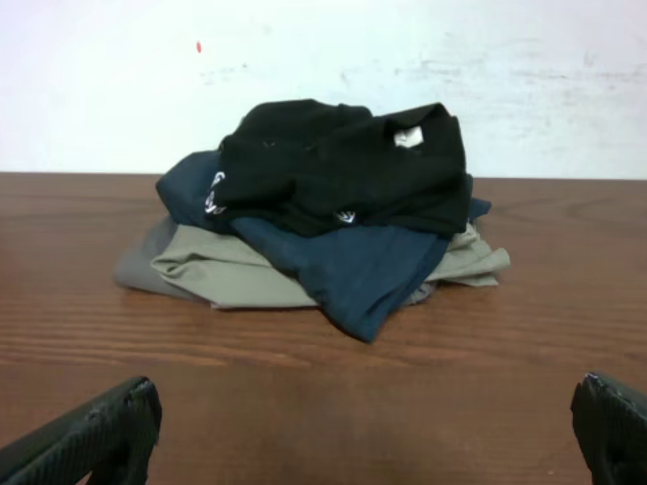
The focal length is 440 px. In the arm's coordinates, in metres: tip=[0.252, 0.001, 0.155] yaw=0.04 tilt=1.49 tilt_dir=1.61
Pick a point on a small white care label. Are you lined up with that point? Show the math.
Small white care label: at (409, 136)
Going straight down, the gripper lands: below the picture
Offset right in the picture ≈ 0.040 m
Offset up in the picture ≈ 0.354 m
Picture right, in the arm's axes = (cos(yaw), sin(yaw)) = (cos(0.04), sin(0.04)) = (0.999, 0.040)
Picture up, in the arm's axes = (-sin(yaw), cos(yaw)) = (-0.040, 0.999)
Move = offset right · picture right + offset up · picture up = 0.040 · (0.999, 0.040) + 0.354 · (-0.040, 0.999) = (0.026, 0.355) m
Goal = tip + move = (0.252, 0.001) + (0.026, 0.355) = (0.278, 0.356) m
Length of the move = √(0.026² + 0.355²) = 0.356 m
Lined up (within 0.02 m)? 0.356 ≥ 0.02, so no
